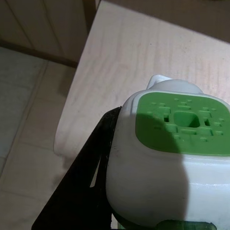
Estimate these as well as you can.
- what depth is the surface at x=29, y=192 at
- 102.9 centimetres
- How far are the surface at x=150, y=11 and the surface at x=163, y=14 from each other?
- 1.9 centimetres
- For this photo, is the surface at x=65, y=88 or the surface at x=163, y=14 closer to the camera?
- The surface at x=163, y=14
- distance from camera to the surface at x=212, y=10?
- 34.6 centimetres
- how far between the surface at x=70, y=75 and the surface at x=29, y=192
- 52.7 centimetres
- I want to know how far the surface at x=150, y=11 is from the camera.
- 34.0 centimetres
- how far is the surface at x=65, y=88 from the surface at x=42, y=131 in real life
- 21.4 centimetres
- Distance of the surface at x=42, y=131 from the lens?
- 108.3 centimetres
